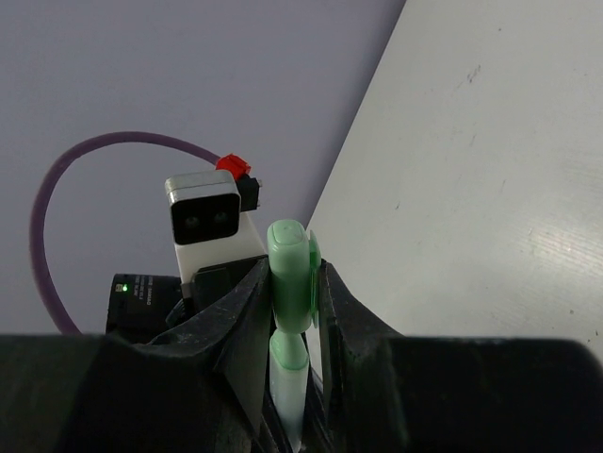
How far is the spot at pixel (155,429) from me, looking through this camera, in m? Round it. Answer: 0.03 m
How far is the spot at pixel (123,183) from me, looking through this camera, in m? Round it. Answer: 0.62 m
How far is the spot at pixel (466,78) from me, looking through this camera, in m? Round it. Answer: 0.53 m
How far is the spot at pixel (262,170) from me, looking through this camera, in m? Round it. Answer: 0.72 m
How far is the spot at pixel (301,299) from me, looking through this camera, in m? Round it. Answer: 0.10 m
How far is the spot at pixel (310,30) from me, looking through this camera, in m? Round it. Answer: 0.68 m
